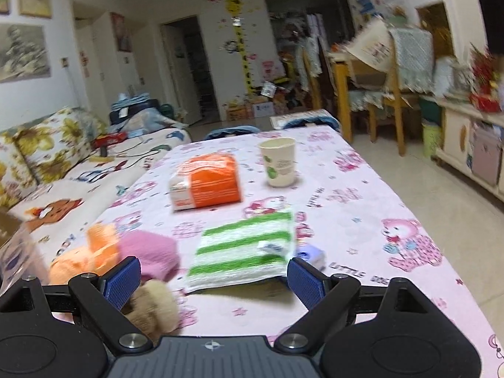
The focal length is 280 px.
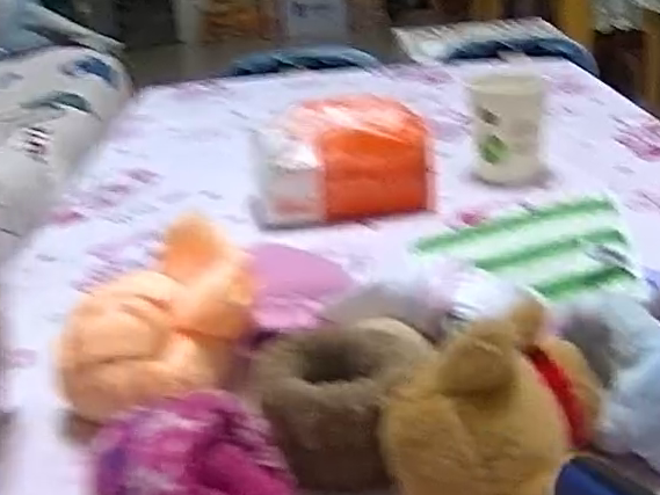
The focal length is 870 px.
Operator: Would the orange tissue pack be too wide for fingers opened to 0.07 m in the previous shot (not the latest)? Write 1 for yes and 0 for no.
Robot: 1
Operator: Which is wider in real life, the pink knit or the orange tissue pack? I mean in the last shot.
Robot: orange tissue pack
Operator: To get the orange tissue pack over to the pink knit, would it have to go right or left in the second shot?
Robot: left
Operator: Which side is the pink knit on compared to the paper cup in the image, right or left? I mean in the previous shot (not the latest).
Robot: left
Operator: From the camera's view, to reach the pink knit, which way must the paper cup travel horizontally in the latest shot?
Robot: left
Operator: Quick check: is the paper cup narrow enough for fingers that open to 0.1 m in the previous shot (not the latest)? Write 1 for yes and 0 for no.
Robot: 1
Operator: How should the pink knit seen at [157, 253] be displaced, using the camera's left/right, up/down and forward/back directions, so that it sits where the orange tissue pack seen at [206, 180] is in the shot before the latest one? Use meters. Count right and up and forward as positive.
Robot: (0.053, 0.090, 0.137)
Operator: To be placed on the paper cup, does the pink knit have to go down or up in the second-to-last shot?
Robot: up
